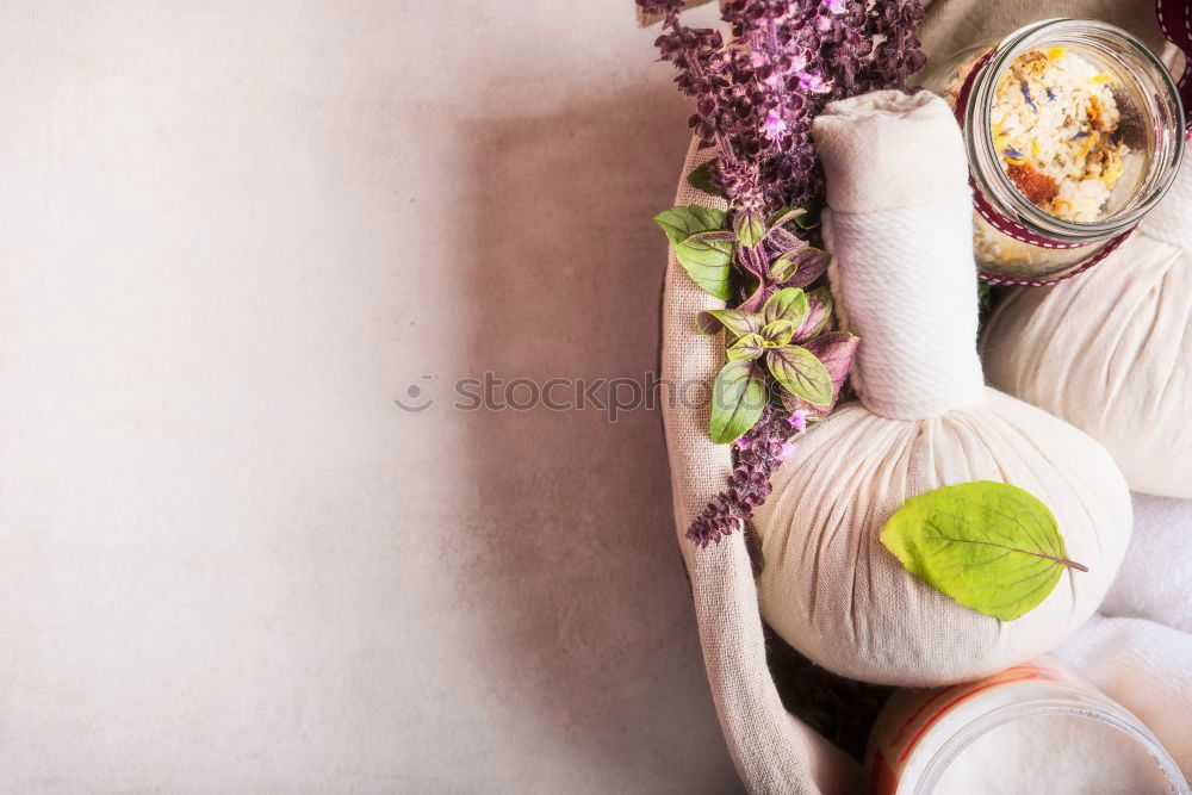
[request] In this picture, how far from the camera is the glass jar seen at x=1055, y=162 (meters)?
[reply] Around 0.329 meters
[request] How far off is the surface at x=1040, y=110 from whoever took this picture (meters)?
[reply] Around 0.325 meters
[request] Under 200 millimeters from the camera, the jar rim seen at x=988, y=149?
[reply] No
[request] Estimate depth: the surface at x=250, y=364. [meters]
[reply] Around 0.419 meters
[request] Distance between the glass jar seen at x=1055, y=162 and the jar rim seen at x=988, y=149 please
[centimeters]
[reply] Around 2.9 centimeters
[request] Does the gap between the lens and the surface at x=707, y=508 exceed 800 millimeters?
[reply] No
